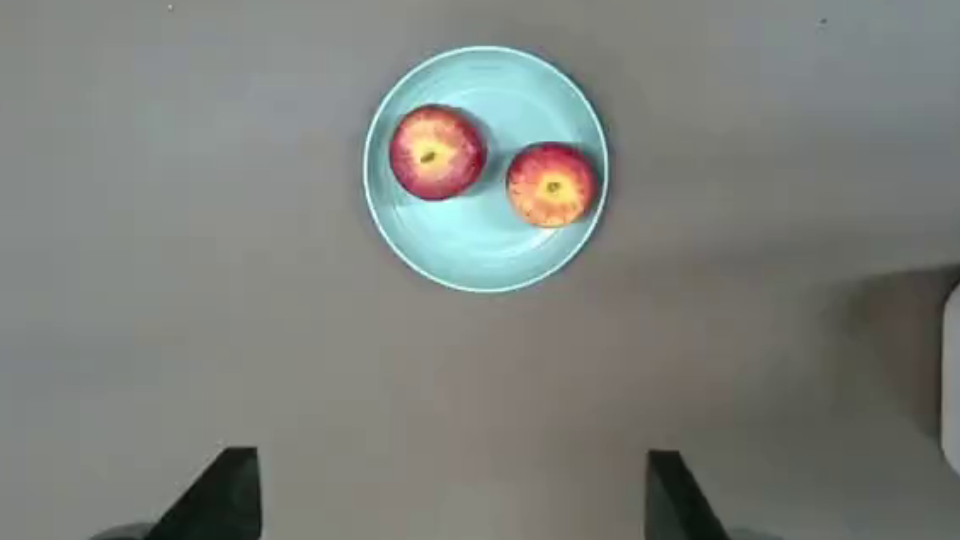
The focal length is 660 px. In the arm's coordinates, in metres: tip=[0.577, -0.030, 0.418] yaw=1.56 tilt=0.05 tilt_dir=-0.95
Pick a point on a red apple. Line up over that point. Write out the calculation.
Red apple: at (438, 150)
Spot straight below the gripper: (508, 231)
Gap right in the picture ≈ -0.050 m
Gap up in the picture ≈ 0.069 m
Picture right, in the arm's axes = (cos(yaw), sin(yaw)) = (cos(1.56), sin(1.56)) = (0.011, 1.000)
Picture up, in the arm's axes = (-sin(yaw), cos(yaw)) = (-1.000, 0.011)
Move = gap right * picture right + gap up * picture up = -0.050 * (0.011, 1.000) + 0.069 * (-1.000, 0.011) = (-0.070, -0.049) m
Target = tip + move = (0.577, -0.030) + (-0.070, -0.049) = (0.507, -0.079) m
Length of the move = sqrt((-0.070)^2 + (-0.049)^2) = 0.085 m
Lined up to begin with (within 0.02 m)? 0.085 >= 0.02, so no
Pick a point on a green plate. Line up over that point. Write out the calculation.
Green plate: at (467, 241)
Spot straight below the gripper: (508, 231)
Gap right in the picture ≈ -0.035 m
Gap up in the picture ≈ -0.008 m
Picture right, in the arm's axes = (cos(yaw), sin(yaw)) = (cos(1.56), sin(1.56)) = (0.011, 1.000)
Picture up, in the arm's axes = (-sin(yaw), cos(yaw)) = (-1.000, 0.011)
Move = gap right * picture right + gap up * picture up = -0.035 * (0.011, 1.000) + (-0.008) * (-1.000, 0.011) = (0.008, -0.035) m
Target = tip + move = (0.577, -0.030) + (0.008, -0.035) = (0.585, -0.065) m
Length of the move = sqrt(0.008^2 + (-0.035)^2) = 0.036 m
Lined up to begin with (within 0.02 m)? 0.036 >= 0.02, so no
